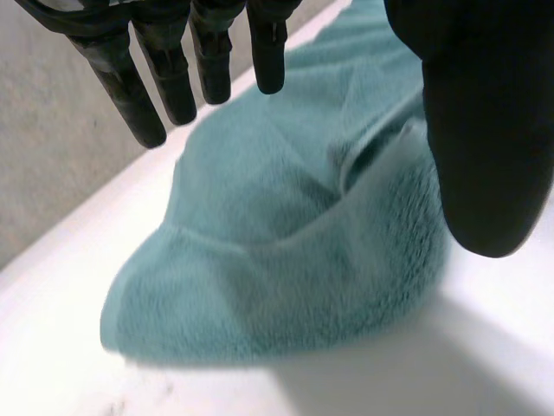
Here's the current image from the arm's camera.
Of the spot at (45, 322) and the spot at (44, 211), nearest the camera position is the spot at (45, 322).
The camera is separated from the spot at (50, 141) by 0.631 meters.
Between the spot at (46, 186) and the spot at (50, 141), the distance is 0.088 meters.
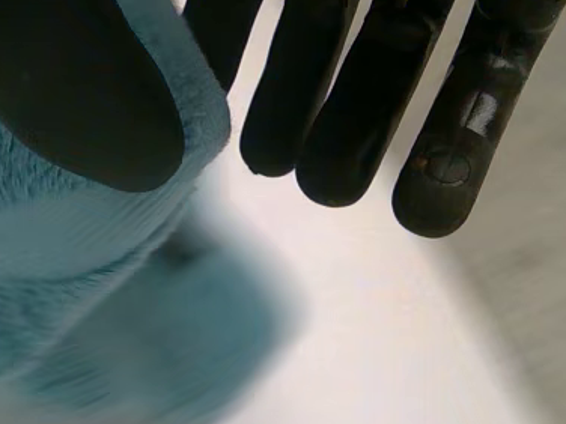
The camera is separated from the spot at (502, 208) by 0.585 meters.
Between the spot at (434, 299) and the spot at (563, 102), the distance is 0.216 meters.
